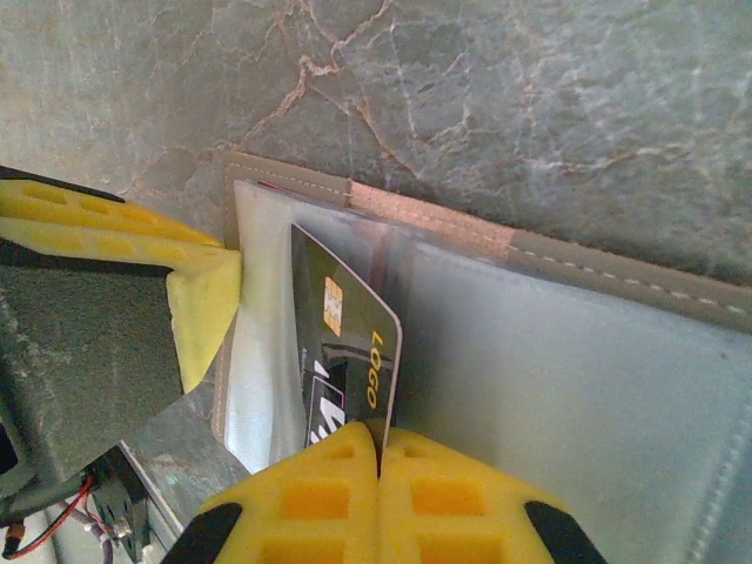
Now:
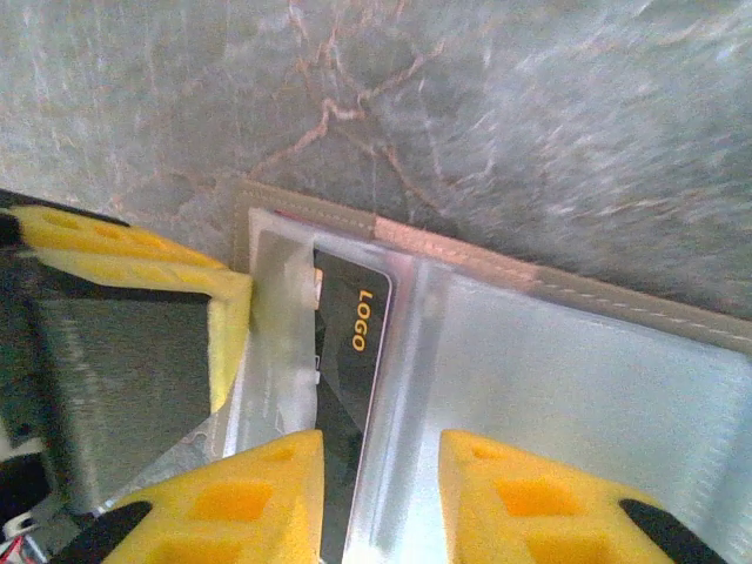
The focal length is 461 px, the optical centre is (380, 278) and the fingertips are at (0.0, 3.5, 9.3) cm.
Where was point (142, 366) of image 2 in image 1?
[95, 340]
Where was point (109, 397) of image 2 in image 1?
[59, 371]
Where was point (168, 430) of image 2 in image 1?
[135, 407]
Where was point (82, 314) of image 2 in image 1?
[15, 282]
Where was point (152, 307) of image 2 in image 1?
[100, 279]
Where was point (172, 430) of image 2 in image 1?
[140, 408]
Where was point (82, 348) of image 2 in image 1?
[18, 318]
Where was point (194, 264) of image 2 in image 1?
[178, 239]
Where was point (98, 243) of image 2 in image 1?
[76, 217]
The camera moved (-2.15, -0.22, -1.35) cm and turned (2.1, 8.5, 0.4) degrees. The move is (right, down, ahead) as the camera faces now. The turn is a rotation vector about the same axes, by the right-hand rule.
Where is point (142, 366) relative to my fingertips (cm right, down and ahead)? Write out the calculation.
In image 1: (95, 340)
Lens distortion: small
Corrected for the turn = (95, 340) rotated by (-2.1, -8.5, -0.4) degrees = (-12, 368)
Shift in x = -12 - 142 = -154 px
Pixels from centre = -12 - 380 = -392 px
Depth = (focal length * move right - pixels from centre * move ahead) / shift = (461 * (-2.15) - (-392) * (-1.35)) / (-154) = (-991.15 - 529.2) / (-154) = -1520.35 / (-154) = 9.9 cm
Right of the camera = (x - centre x) * depth / focal length = (142 - 380) * 9.9 / 461 = -5.1 cm
Down from the camera = (y - centre y) * depth / focal length = (366 - 278) * 9.9 / 461 = 1.9 cm
From the fingertips = (right, down, depth) - fingertips = (-5.1, 1.9, 9.9) - (0.0, 3.5, 9.3) = (-5.1, -1.6, 0.6) cm
Would the fingertips close on that exact spot? no
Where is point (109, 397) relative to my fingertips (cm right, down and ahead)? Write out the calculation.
In image 1: (59, 371)
Lens distortion: small
Corrected for the turn = (59, 371) rotated by (-2.1, -8.5, -0.4) degrees = (-58, 405)
Shift in x = -58 - 109 = -167 px
Pixels from centre = -58 - 380 = -438 px
Depth = (focal length * move right - pixels from centre * move ahead) / shift = (461 * (-2.15) - (-438) * (-1.35)) / (-167) = (-991.15 - 591.3) / (-167) = -1582.45 / (-167) = 9.5 cm
Right of the camera = (x - centre x) * depth / focal length = (109 - 380) * 9.5 / 461 = -5.6 cm
Down from the camera = (y - centre y) * depth / focal length = (397 - 278) * 9.5 / 461 = 2.5 cm
From the fingertips = (right, down, depth) - fingertips = (-5.6, 2.5, 9.5) - (0.0, 3.5, 9.3) = (-5.6, -1.0, 0.2) cm
Would the fingertips close on that exact spot? no
